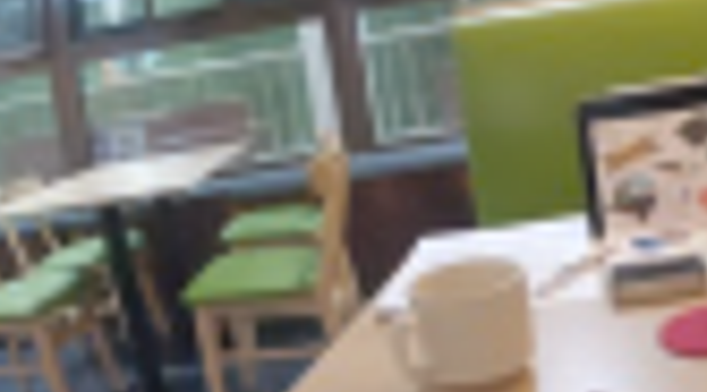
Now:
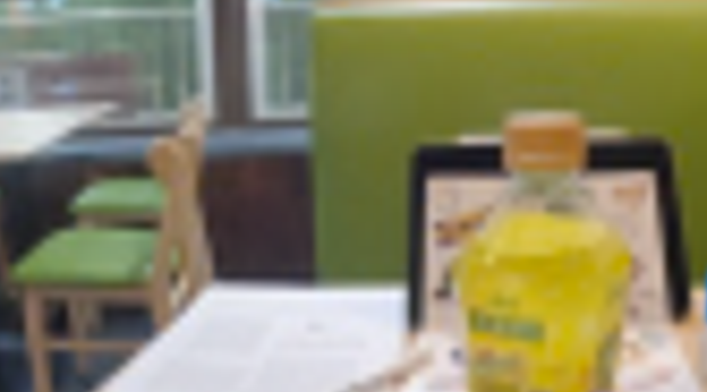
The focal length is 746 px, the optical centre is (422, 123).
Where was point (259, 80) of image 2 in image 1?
[376, 109]
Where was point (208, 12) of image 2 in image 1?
[319, 50]
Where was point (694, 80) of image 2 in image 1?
out of view
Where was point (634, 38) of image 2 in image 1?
out of view
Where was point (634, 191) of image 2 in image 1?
out of view
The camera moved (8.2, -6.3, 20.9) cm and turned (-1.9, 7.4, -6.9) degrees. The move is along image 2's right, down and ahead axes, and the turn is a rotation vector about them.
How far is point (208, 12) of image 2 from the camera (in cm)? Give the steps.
Same point in image 1: (319, 50)
Lens distortion: too large to triangulate
Depth ~ 296.4 cm
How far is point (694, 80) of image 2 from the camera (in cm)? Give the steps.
Same point in image 1: out of view, so can't triangulate
Depth ~ 118.7 cm
